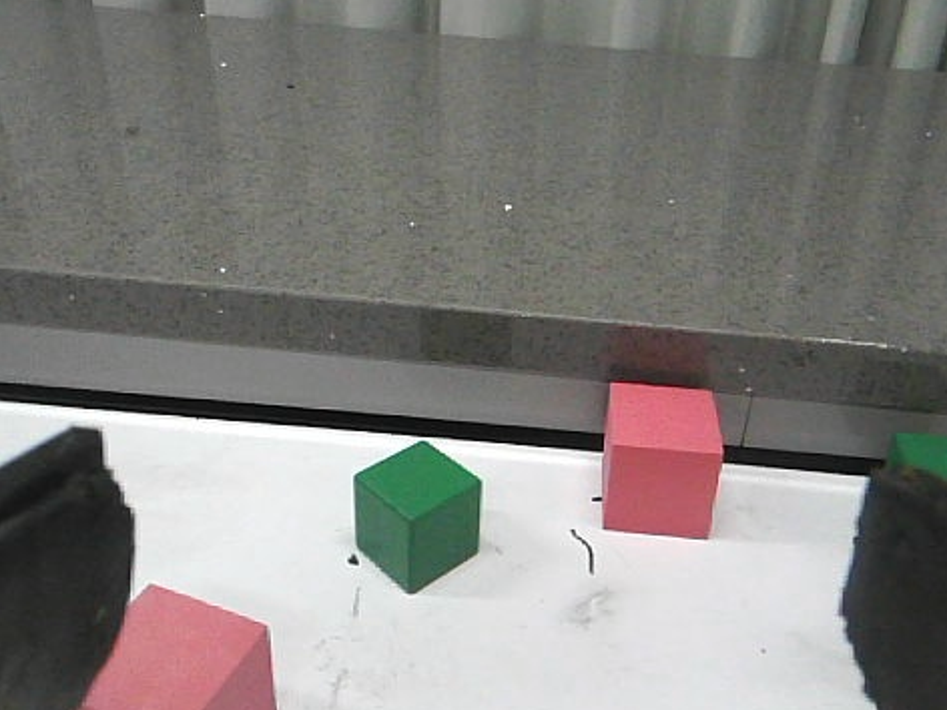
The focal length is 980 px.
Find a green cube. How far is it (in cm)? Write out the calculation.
Pixel: (416, 498)
Edges: (361, 548), (475, 476)
Apparent span = √((475 − 361)² + (548 − 476)²) = 135 px
Actual span ≈ 7.2 cm
Depth = focal length × actual span ÷ apparent span = 980 × 7.2 ÷ 135 = 52.3 cm
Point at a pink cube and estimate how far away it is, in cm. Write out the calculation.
Pixel: (661, 468)
Edges: (655, 531), (669, 388)
Apparent span = √((669 − 655)² + (531 − 388)²) = 144 px
Actual span ≈ 8.1 cm
Depth = focal length × actual span ÷ apparent span = 980 × 8.1 ÷ 144 = 55.1 cm
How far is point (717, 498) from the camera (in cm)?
58.1
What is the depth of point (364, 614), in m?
0.487
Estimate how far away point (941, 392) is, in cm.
57.2
